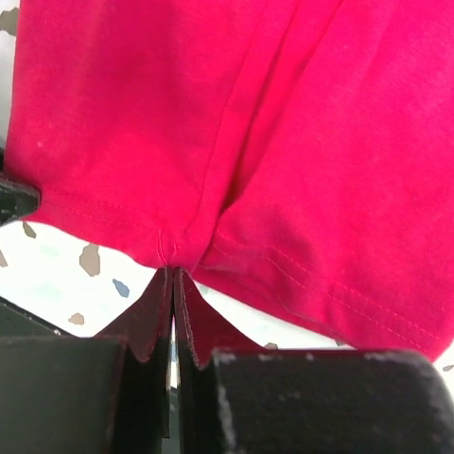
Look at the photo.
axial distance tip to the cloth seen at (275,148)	24 mm
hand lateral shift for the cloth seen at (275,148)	Right: 36 mm
